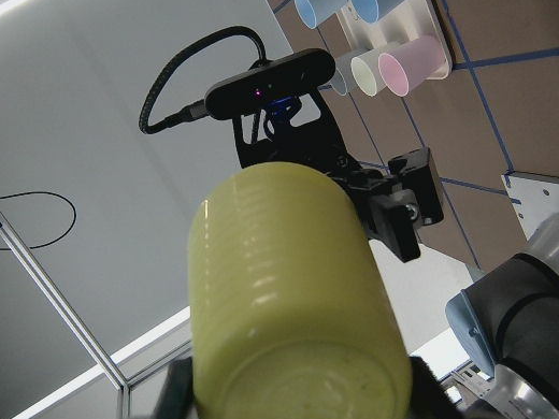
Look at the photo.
How far back from the lens is the point at [387, 205]? Roughly 21.5 cm.
Find the distance between the point at [344, 311] and the camera. Roughly 12.1 cm from the viewpoint.
So is the point at [488, 276] further from the camera than 100 cm, would you say? Yes or no? no
what is distance of the point at [268, 285] to the camera The depth is 12.6 cm.
Compare the point at [421, 213] with the point at [503, 247]: which one is closer to the camera? Looks like the point at [421, 213].
Based on this photo, what's the distance between the point at [505, 205] and the point at [488, 276]? That's roughly 23.1 cm.
What's the depth to the point at [505, 205]? Maybe 90.7 cm.
